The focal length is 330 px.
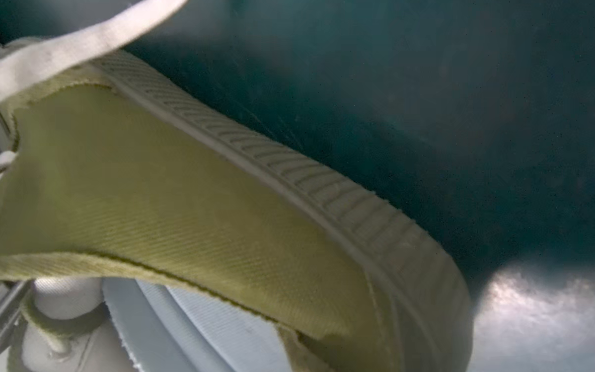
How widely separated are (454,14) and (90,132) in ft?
0.33

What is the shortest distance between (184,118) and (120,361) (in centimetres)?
10.8

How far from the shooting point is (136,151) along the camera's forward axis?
3.58 inches

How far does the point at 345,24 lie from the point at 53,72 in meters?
0.09

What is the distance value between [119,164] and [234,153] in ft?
0.10

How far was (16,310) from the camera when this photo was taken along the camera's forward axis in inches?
5.03

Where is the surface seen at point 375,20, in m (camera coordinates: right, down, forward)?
(0.022, -0.043, 0.097)

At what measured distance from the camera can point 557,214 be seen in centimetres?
8.2

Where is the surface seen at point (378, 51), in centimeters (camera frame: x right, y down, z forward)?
(2.4, -3.6, 9.9)

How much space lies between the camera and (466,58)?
8.6 cm

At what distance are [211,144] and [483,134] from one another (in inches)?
2.85

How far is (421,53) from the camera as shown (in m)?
0.09

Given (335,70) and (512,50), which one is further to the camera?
(335,70)

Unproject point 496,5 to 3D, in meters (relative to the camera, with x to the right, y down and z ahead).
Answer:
(0.047, -0.039, 0.080)

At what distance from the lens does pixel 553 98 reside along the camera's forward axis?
3.04 inches

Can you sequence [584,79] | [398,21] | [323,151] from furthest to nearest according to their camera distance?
[323,151]
[398,21]
[584,79]

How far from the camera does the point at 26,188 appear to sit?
0.308 ft

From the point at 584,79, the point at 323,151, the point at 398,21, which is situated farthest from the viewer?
the point at 323,151

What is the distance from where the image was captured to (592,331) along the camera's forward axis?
0.276ft

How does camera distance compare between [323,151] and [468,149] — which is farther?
[323,151]

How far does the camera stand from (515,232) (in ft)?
0.29

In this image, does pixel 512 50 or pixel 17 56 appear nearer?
pixel 512 50

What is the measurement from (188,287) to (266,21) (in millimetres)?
86
